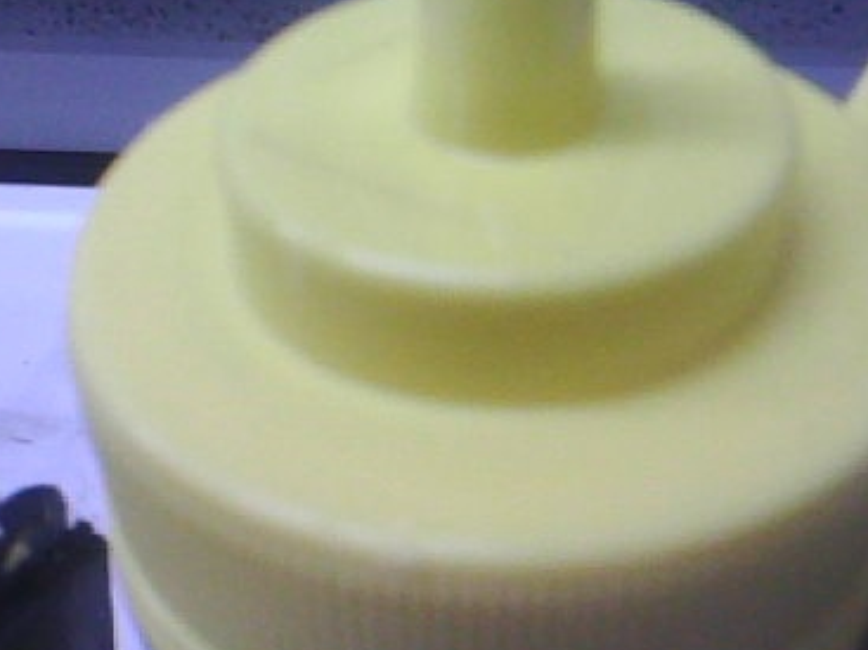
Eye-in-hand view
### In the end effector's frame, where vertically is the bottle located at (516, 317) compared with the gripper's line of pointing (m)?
Shift 0.046 m up to line up.

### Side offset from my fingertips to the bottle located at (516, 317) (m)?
0.001 m to the right, roughly.

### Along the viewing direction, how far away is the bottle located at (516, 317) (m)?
Looks like 0.060 m.

